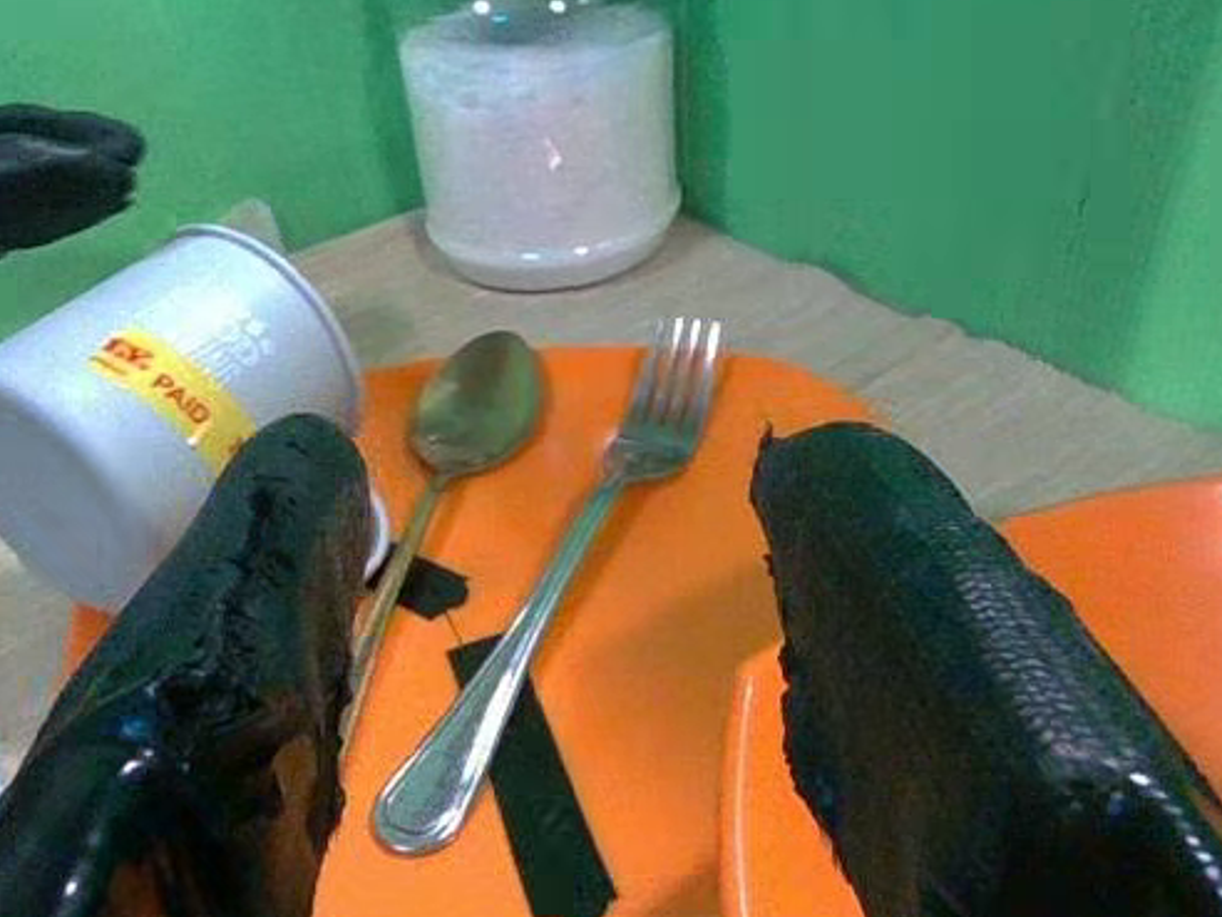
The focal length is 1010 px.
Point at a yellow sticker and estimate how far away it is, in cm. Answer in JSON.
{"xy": [137, 361], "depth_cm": 23.9}
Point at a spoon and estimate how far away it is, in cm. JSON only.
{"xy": [475, 416], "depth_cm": 31.8}
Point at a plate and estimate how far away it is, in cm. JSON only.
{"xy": [1171, 570], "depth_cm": 19.3}
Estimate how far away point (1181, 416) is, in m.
0.293
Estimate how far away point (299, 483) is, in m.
0.089
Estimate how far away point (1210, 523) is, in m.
0.194
